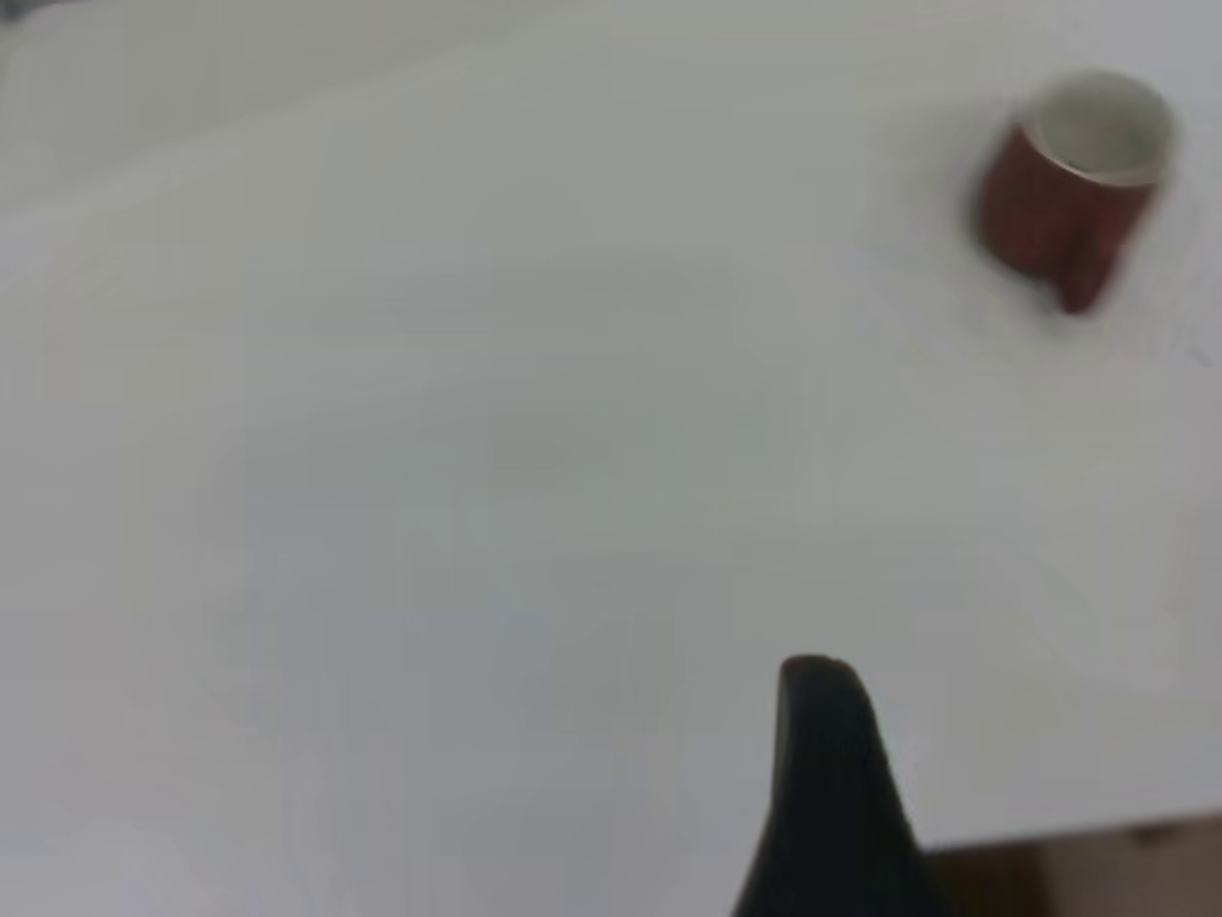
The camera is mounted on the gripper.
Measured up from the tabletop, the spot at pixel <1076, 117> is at 87 mm.
